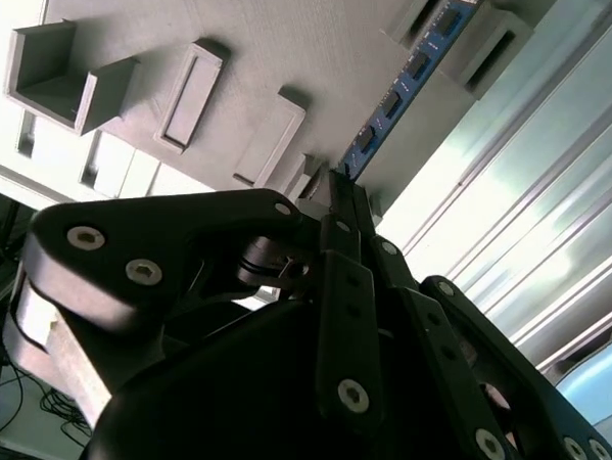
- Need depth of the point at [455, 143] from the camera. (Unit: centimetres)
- roughly 22.5 cm
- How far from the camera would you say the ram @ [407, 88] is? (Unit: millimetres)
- roughly 150 mm
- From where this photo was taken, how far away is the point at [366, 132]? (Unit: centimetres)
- roughly 16.4 cm
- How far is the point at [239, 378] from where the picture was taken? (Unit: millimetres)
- roughly 66 mm
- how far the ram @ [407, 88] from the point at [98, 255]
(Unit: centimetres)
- roughly 12.2 cm
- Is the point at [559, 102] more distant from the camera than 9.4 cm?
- yes
